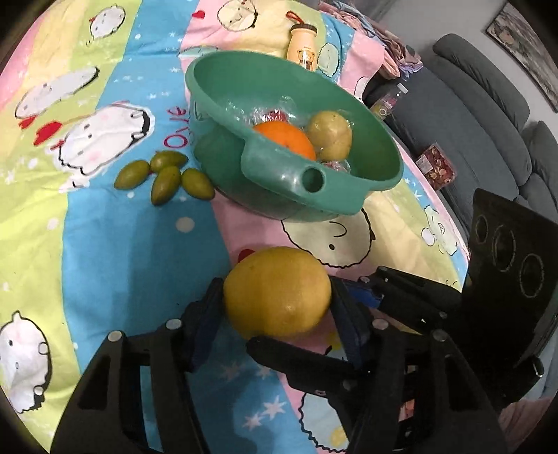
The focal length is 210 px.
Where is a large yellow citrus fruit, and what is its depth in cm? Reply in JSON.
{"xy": [278, 291], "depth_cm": 9.3}
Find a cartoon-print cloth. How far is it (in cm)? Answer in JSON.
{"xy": [105, 244], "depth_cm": 10.4}
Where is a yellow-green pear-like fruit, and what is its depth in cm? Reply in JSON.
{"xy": [331, 135], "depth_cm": 20.9}
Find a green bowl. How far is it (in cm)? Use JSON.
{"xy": [348, 199], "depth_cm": 10.8}
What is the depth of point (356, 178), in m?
0.11
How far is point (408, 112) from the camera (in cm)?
56.0
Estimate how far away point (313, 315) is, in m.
0.09
